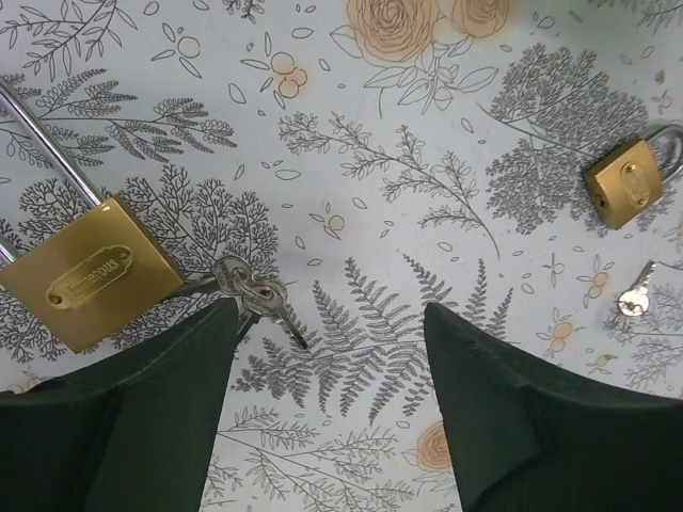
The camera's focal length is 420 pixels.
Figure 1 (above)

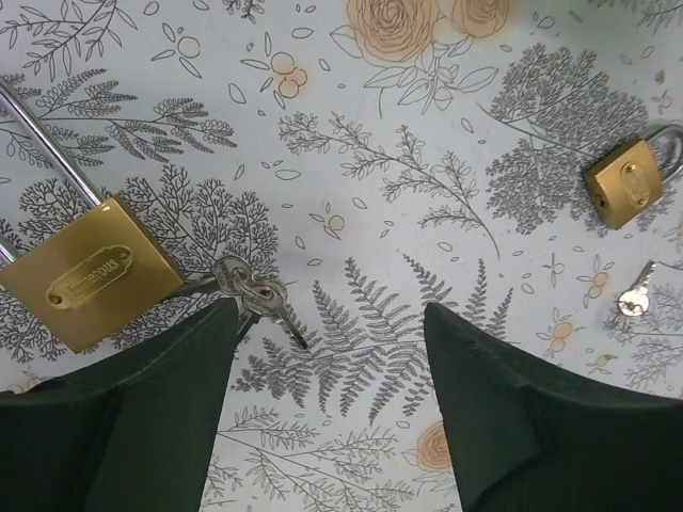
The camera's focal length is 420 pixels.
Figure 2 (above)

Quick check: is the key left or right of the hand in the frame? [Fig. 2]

Right.

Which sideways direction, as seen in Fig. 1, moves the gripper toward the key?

Right.

